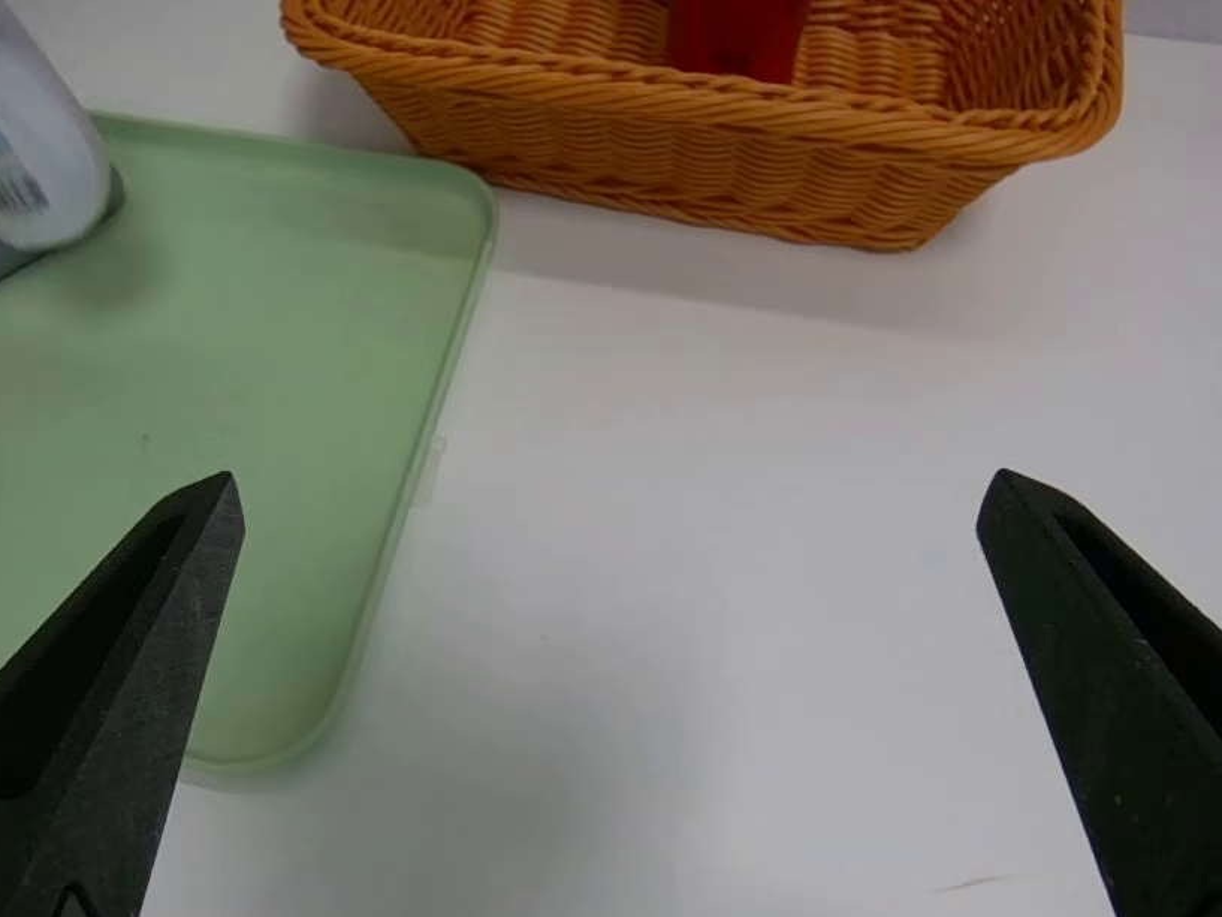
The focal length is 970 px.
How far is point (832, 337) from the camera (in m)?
0.383
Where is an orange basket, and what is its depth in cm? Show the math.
Position in the image: (678, 151)
Endpoints: (400, 125), (1110, 125)
Apparent span = 1110 − 400 = 710 px
Physical span ≈ 25.6 cm
Depth = focal length × physical span ÷ apparent span = 970 × 25.6 ÷ 710 = 35.0 cm
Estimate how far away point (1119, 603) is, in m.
0.092
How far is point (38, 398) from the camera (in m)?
0.375
